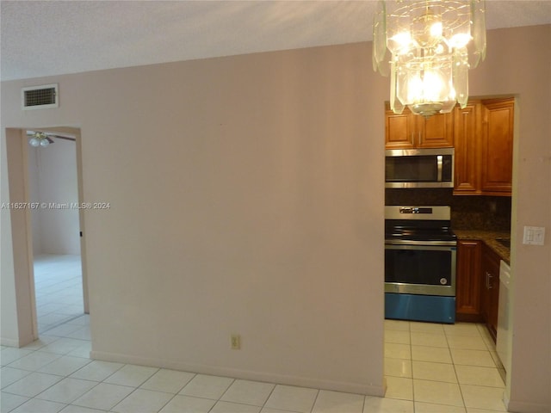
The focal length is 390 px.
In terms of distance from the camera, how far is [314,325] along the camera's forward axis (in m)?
2.72

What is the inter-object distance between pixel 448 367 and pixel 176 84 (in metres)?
3.00

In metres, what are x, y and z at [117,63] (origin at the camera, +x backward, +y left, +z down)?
(-2.90, 1.18, -1.07)

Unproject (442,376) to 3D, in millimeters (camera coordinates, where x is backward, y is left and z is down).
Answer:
(-2896, -1247, 1266)

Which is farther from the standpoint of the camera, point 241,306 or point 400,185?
point 400,185

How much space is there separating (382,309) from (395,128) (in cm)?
215

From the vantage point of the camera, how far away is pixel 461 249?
3.84 meters

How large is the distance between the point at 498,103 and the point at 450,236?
53.1 inches

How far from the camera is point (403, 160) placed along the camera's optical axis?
4.02m

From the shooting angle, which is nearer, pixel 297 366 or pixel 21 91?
pixel 297 366

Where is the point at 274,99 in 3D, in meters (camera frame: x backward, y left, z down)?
(-2.69, 0.01, -0.74)

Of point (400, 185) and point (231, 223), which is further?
point (400, 185)

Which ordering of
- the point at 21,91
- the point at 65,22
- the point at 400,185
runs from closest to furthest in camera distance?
the point at 65,22 → the point at 21,91 → the point at 400,185

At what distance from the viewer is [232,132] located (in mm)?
2787

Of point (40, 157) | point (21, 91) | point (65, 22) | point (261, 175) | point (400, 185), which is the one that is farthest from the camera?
point (40, 157)

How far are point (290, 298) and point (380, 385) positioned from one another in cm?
83

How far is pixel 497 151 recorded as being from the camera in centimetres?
381

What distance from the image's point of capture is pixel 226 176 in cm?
282

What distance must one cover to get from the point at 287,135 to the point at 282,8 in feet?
2.89

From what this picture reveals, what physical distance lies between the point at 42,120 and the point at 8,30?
116 cm

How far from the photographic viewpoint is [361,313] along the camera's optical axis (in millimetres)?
2641

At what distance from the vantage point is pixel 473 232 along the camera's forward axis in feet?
13.4

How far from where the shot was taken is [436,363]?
10.2 ft
